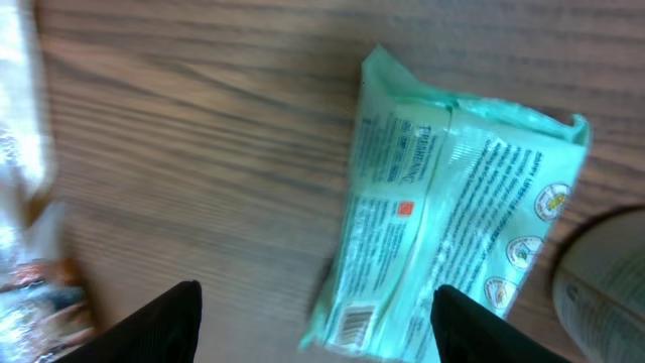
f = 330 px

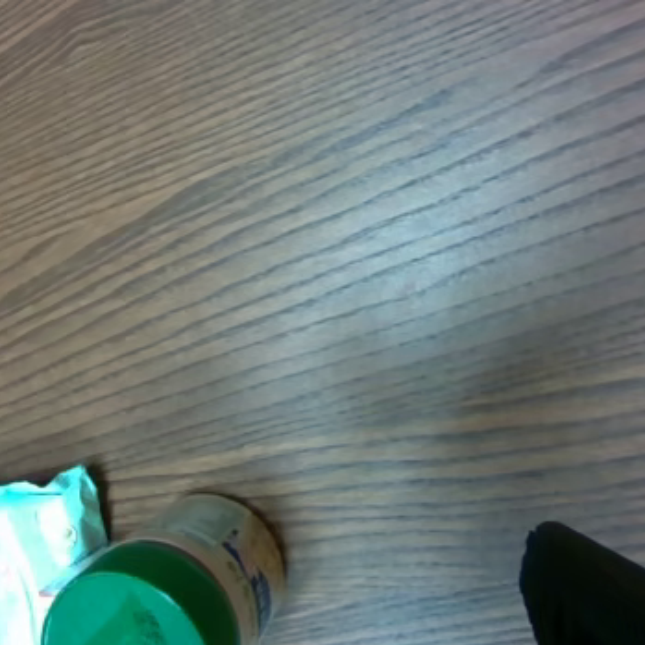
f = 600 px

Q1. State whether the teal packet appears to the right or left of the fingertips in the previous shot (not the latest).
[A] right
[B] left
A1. [A]

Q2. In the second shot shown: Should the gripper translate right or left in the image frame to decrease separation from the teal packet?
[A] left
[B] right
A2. [A]

